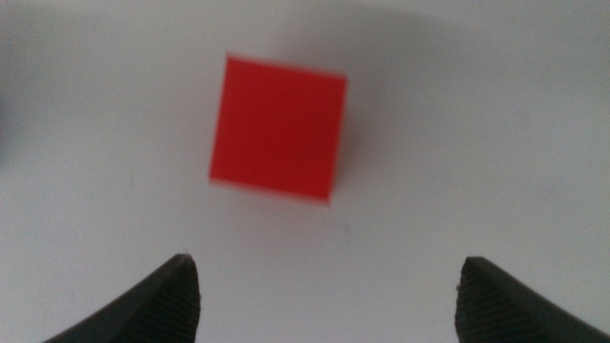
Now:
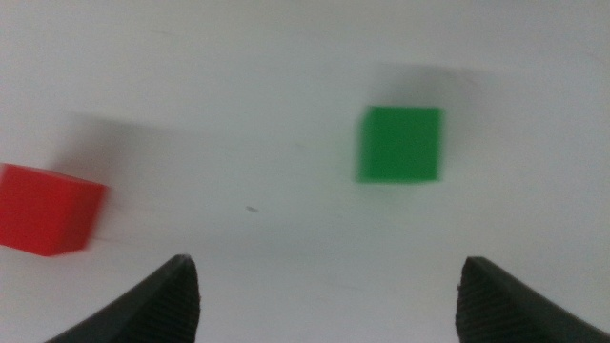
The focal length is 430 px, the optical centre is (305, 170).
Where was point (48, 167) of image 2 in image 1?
out of view
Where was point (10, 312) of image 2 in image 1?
out of view
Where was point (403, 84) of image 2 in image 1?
out of view
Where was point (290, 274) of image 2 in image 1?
out of view
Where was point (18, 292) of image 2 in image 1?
out of view
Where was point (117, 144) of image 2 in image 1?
out of view
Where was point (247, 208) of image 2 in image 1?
out of view
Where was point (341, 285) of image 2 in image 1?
out of view
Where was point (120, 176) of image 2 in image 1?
out of view
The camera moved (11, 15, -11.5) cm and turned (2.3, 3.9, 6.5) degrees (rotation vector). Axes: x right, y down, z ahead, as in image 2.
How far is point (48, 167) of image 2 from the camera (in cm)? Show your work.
Same point in image 1: out of view, so can't triangulate
Depth by eye: about 32.7 cm
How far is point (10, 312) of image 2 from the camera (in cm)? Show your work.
Same point in image 1: out of view, so can't triangulate
Depth by eye: about 32.2 cm
